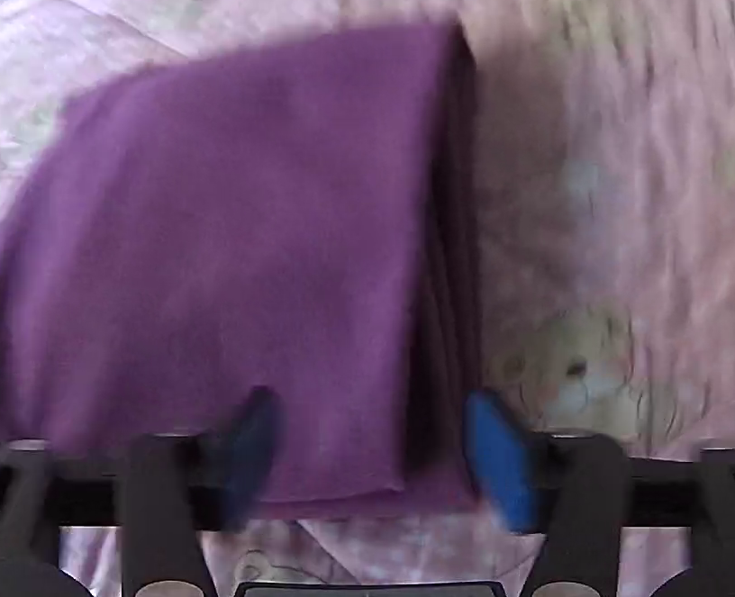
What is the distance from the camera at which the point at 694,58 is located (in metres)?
0.28

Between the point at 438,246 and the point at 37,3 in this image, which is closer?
the point at 438,246

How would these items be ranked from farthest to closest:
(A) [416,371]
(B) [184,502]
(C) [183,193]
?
(C) [183,193] → (A) [416,371] → (B) [184,502]

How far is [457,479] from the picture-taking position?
0.656 ft

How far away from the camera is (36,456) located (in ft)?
0.28

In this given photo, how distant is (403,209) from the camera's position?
219 mm

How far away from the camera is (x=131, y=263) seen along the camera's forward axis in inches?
9.42

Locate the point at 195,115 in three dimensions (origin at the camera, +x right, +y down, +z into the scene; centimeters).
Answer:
(-7.0, -7.4, 26.0)

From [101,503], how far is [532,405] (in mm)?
168

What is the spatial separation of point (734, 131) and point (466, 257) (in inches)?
5.34

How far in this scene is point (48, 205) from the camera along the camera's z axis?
268mm

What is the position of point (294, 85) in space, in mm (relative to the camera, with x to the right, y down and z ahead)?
(-29, -84, 256)

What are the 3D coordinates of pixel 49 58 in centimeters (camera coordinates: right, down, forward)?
(-25.7, -19.1, 47.1)

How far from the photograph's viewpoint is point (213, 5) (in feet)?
1.44

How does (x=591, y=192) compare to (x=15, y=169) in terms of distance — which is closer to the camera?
(x=591, y=192)

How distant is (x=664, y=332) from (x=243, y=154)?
0.551 ft

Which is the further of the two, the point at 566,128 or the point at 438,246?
the point at 566,128

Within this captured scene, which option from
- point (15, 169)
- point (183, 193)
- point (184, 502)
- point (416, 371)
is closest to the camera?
point (184, 502)

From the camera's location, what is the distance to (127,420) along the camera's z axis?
21.7 cm

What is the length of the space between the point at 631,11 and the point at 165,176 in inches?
9.72

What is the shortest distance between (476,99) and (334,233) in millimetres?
125

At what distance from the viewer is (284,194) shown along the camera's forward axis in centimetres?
23.3

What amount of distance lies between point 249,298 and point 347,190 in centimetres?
4.9
